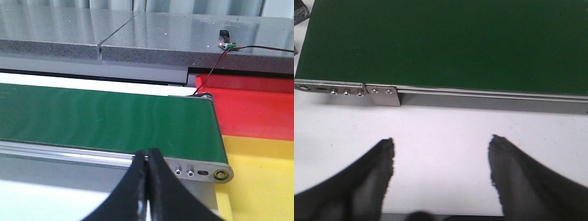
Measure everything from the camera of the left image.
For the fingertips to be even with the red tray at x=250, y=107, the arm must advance 36.6 cm.
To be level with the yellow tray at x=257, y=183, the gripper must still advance 16.0 cm.
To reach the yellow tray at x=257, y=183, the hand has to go right.
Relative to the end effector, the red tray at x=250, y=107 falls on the right.
